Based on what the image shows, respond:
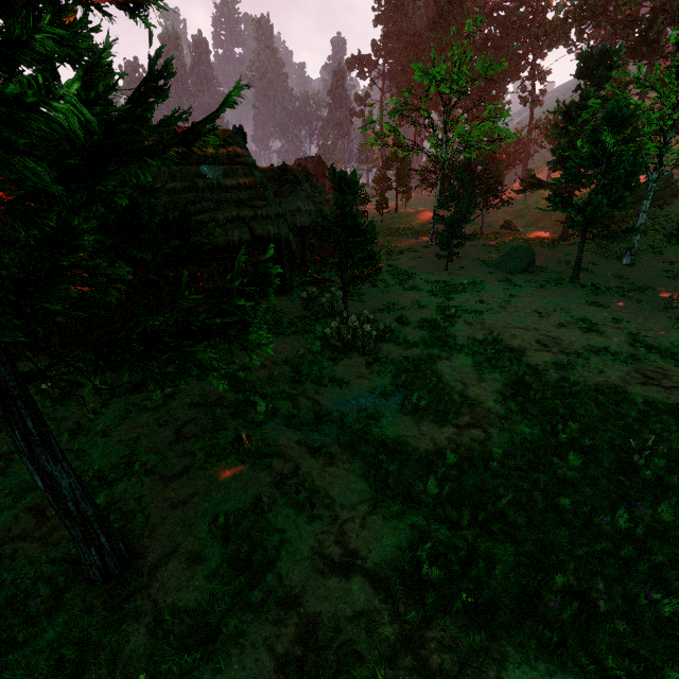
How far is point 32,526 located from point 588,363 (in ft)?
48.5

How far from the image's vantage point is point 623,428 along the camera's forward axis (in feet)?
27.3

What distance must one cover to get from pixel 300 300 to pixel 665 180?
30.7 meters

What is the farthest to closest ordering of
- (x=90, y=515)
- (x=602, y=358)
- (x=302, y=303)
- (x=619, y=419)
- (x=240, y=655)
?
(x=302, y=303), (x=602, y=358), (x=619, y=419), (x=90, y=515), (x=240, y=655)

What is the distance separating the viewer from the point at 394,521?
5.52 m

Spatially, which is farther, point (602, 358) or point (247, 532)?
point (602, 358)

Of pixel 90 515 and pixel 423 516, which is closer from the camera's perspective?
pixel 90 515

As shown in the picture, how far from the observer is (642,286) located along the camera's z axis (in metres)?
18.2

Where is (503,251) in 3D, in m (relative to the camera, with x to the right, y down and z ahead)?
(12.67, -6.76, 26.23)

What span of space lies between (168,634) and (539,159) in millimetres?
85844

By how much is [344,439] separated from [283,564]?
352cm

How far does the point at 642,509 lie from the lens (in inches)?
243

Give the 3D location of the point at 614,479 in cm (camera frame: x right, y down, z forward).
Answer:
(568, 288, 701)

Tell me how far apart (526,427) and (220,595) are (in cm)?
752

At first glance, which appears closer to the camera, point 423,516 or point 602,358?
point 423,516

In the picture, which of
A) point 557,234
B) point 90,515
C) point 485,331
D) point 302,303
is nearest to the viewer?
point 90,515

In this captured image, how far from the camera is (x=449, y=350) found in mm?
12352

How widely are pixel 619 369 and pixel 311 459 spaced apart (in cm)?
1045

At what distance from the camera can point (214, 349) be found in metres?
12.7

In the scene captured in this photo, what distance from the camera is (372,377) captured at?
10812 millimetres

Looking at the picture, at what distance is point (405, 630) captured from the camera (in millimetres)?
4129

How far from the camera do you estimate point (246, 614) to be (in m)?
4.32

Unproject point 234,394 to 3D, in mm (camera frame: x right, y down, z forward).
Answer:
(-2821, 1475, 9164)
